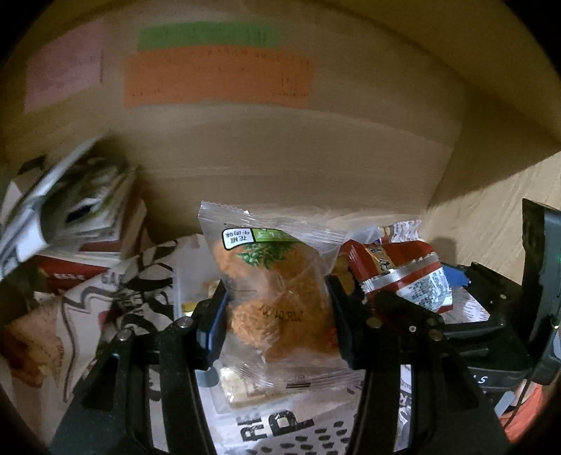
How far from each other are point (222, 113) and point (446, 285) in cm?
27.7

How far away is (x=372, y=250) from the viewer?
149 mm

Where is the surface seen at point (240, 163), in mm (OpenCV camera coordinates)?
(-47, -74, 245)

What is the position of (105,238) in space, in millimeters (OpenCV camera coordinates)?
(-156, 11, 145)

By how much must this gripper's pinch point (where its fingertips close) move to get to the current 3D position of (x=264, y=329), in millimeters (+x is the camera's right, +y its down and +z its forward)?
(-6, 9, -48)

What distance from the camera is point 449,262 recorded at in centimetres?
32.6

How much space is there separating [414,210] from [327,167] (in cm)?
24.2

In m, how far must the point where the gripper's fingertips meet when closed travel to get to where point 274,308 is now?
0.04

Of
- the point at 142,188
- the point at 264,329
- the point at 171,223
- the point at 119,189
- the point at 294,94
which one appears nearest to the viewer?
the point at 264,329

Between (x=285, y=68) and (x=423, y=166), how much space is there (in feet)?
0.94

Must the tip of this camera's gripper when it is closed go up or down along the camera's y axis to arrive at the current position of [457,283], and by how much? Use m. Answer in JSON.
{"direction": "down", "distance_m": 0.019}

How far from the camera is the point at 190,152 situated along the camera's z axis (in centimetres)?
21.8

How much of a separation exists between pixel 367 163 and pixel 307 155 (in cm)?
9.6

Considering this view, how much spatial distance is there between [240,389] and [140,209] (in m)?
0.21

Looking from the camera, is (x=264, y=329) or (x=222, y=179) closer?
(x=264, y=329)

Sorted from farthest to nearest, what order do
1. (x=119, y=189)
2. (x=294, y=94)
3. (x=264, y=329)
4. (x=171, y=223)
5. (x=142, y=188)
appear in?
(x=171, y=223)
(x=142, y=188)
(x=294, y=94)
(x=119, y=189)
(x=264, y=329)

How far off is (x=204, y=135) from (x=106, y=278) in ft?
0.58

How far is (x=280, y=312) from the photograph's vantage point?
85 millimetres

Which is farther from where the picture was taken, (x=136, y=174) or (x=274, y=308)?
(x=136, y=174)

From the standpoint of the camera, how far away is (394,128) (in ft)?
0.83

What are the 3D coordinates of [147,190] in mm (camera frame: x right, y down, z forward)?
(-166, -45, 230)

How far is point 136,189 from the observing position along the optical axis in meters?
0.21

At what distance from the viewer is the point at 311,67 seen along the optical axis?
0.18 metres

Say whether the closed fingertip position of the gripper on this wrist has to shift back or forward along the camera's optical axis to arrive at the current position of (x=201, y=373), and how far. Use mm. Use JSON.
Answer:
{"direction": "forward", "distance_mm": 34}

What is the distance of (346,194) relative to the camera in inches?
12.44

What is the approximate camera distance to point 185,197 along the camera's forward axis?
25.3 cm

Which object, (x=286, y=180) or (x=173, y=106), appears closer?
(x=173, y=106)
